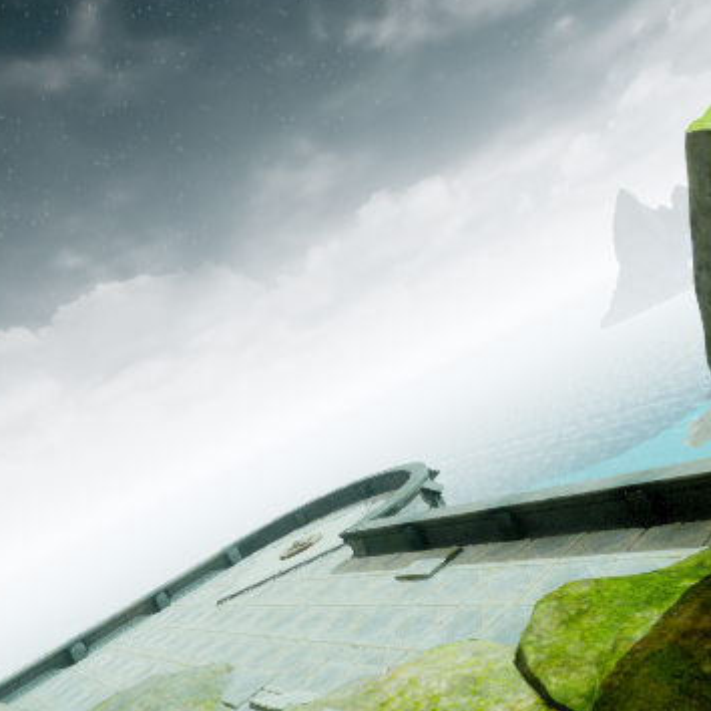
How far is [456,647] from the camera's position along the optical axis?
10.5 m

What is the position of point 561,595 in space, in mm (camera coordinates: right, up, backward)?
(2938, -3396, -9314)

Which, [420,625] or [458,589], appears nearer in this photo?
[420,625]

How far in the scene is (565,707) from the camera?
7.16 meters

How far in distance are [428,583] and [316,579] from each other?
6455 mm

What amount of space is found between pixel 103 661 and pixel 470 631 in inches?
705

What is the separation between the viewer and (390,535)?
19.4 metres

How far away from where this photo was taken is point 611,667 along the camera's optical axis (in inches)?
275

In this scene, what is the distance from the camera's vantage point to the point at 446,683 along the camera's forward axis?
9.11 metres

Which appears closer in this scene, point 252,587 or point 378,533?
point 378,533

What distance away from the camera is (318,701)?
34.8 feet

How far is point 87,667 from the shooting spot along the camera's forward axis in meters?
24.6

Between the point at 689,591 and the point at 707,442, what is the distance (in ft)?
156

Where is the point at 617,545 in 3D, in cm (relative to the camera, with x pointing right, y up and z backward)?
(498, -357, -1235)

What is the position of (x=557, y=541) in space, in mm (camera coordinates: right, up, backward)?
(4358, -3970, -14034)

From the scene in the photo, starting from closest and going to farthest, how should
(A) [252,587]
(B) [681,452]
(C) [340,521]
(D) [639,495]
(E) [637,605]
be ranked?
(E) [637,605], (D) [639,495], (A) [252,587], (C) [340,521], (B) [681,452]

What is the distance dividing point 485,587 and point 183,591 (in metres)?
19.9

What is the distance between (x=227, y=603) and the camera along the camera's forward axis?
23.6m

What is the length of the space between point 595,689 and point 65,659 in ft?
83.0

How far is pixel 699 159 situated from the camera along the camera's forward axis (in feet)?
25.1

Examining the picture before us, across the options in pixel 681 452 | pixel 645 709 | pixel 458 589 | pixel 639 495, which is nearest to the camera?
pixel 645 709

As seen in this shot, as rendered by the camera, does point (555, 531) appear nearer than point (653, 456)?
Yes

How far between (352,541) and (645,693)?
49.9 ft
